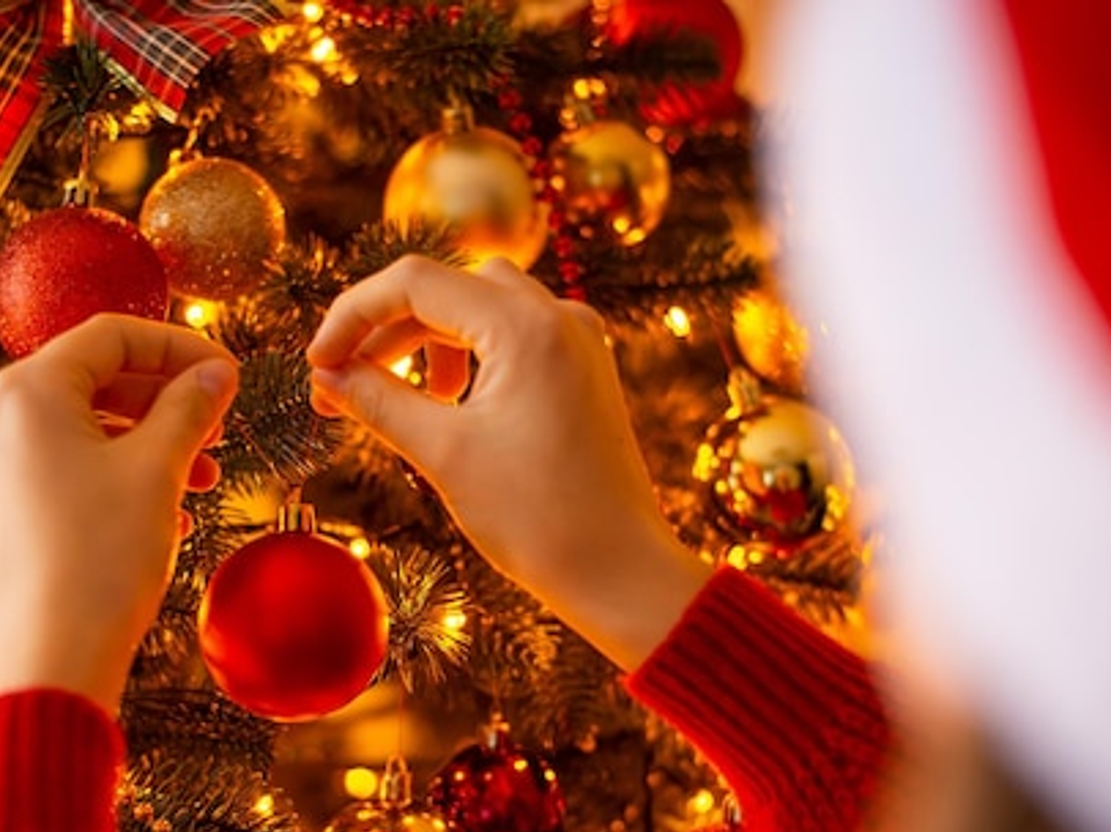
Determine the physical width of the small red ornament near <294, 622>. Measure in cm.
6.5 centimeters
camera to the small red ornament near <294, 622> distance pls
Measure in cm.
99.3 centimeters
